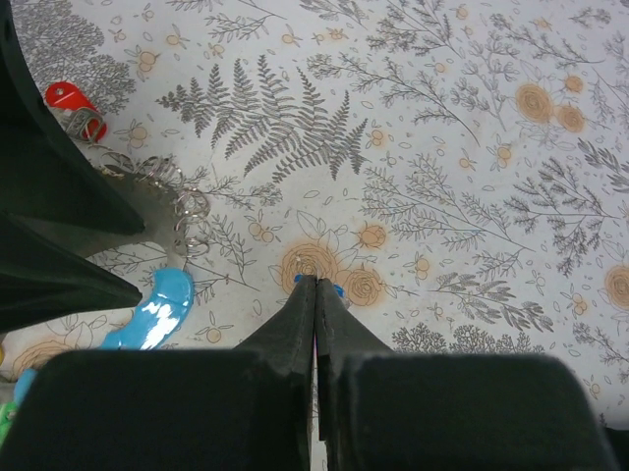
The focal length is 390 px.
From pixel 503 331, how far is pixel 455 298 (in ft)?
0.154

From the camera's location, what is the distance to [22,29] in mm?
263

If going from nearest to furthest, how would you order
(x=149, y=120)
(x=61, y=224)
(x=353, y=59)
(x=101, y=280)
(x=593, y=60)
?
(x=101, y=280) → (x=61, y=224) → (x=149, y=120) → (x=353, y=59) → (x=593, y=60)

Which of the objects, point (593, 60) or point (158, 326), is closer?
point (158, 326)

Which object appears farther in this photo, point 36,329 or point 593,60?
point 593,60

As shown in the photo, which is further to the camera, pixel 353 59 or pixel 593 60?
pixel 593 60

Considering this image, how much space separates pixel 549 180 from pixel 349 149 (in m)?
0.185

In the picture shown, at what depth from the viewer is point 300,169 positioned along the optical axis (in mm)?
287

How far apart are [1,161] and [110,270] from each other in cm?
10.7

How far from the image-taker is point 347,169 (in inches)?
11.64

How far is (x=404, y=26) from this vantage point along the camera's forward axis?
1.100ft

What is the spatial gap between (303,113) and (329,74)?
0.142ft

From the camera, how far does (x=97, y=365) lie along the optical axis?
3.4 centimetres

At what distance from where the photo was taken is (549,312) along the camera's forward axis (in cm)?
31.0

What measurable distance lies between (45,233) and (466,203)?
28.9cm

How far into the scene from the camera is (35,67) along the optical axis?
26.0 cm

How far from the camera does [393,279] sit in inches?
11.26

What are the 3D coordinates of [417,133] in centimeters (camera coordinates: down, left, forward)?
(-8.7, -8.2, 31.6)

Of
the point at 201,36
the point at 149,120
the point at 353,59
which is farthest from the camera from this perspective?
the point at 353,59

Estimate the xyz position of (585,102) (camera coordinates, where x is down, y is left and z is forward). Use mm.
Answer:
(-132, -256, 365)

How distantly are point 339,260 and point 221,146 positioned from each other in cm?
11.9

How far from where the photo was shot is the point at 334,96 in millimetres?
306

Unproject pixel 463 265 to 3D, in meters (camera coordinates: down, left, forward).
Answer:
(0.020, -0.114, 0.301)
